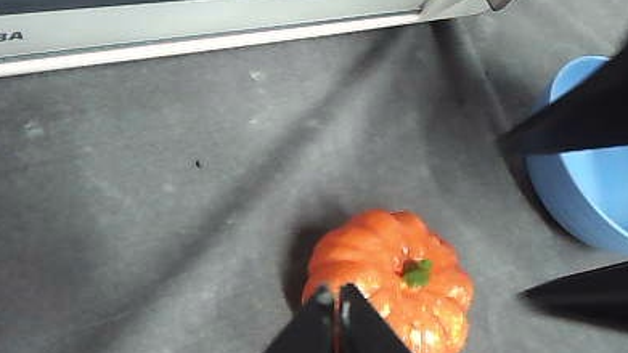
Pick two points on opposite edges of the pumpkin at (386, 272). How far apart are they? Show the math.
Real size ≈ 8.3 cm
Edge pixels: (323, 237), (468, 319)
Size in the image = √((468 - 323)² + (319 - 237)²) = 167 px
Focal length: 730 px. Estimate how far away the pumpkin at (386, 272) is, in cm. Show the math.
Distance from the camera = focal length · real size / size in the image = 730 · 8.3 / 167 = 36.3 cm
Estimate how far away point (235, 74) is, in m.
0.423
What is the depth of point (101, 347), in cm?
32.1
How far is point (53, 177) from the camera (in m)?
0.347
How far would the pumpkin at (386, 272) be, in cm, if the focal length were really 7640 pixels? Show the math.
Distance from the camera = focal length · real size / size in the image = 7640 · 8.3 / 167 = 379.7 cm
